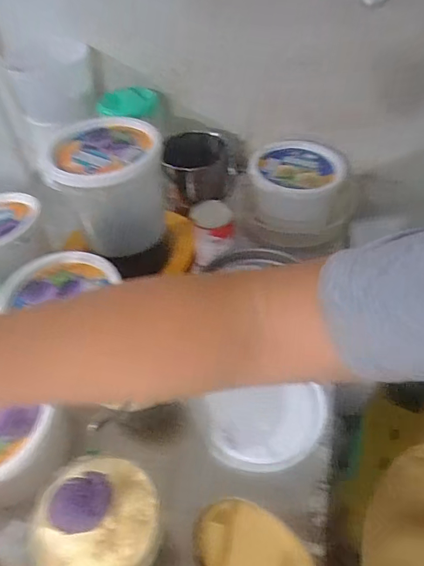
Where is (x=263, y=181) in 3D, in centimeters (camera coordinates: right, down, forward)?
(9.5, -18.6, 76.9)

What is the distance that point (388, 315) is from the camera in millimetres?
211

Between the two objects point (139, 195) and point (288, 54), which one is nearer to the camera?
point (139, 195)

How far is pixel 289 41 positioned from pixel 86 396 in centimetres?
91.2

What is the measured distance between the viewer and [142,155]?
0.627 metres

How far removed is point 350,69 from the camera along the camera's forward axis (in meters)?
0.858

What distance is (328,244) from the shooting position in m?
0.831

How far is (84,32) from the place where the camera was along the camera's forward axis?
899mm

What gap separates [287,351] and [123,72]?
3.111 feet

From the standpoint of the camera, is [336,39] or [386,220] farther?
[386,220]

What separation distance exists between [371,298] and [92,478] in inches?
12.28

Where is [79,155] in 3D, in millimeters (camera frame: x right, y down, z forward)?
(-202, -194, 637)

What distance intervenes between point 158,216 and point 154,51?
43.5 cm

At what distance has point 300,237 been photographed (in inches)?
31.92

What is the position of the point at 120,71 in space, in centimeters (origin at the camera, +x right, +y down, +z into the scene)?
(-21.7, -49.8, 98.6)

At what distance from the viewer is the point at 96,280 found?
62.5 cm

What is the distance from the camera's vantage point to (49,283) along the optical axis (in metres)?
0.630

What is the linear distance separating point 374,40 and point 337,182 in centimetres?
27.3

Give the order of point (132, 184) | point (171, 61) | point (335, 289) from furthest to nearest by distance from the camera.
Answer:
point (171, 61) → point (132, 184) → point (335, 289)

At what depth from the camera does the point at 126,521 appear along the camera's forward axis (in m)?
0.393

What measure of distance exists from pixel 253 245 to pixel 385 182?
0.392 meters

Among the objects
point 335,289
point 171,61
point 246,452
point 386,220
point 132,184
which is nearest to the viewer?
point 335,289

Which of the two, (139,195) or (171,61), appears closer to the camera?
(139,195)
